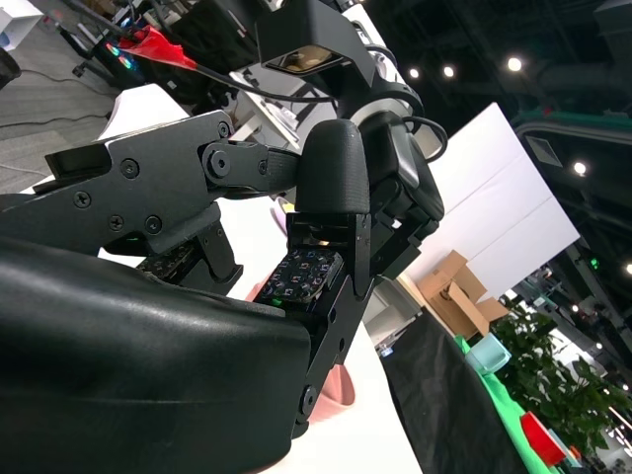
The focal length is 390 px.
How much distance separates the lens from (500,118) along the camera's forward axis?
2215 millimetres

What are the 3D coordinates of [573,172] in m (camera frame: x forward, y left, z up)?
(4.215, -2.786, 0.726)

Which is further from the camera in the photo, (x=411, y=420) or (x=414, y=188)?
(x=411, y=420)

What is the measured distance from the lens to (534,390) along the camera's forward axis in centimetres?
318.3

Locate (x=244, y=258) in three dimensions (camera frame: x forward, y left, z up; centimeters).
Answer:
(51.8, 9.9, -2.6)

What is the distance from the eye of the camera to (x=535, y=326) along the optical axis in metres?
3.811

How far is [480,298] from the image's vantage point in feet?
7.964

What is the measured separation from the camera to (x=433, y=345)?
101.0 cm

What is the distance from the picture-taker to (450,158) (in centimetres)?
226.3

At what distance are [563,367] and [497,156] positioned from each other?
2111 millimetres

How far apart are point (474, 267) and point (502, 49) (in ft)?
9.698

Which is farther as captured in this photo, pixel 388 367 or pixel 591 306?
pixel 591 306

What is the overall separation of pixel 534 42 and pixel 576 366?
2979 millimetres

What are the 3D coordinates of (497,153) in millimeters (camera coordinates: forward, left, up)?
(2265, -1045, 498)

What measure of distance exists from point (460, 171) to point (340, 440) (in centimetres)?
215.3

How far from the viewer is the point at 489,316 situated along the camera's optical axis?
2.283 meters

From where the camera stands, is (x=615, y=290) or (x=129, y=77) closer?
(x=129, y=77)

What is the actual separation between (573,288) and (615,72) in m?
2.552

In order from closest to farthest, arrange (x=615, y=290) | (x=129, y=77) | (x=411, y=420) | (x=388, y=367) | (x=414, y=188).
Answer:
1. (x=414, y=188)
2. (x=411, y=420)
3. (x=388, y=367)
4. (x=129, y=77)
5. (x=615, y=290)

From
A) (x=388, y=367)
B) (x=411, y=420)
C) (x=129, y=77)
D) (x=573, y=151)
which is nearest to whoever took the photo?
(x=411, y=420)

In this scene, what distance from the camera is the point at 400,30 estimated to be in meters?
4.934

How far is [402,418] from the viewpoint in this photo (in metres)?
0.906

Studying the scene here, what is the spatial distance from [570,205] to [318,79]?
5.173 m
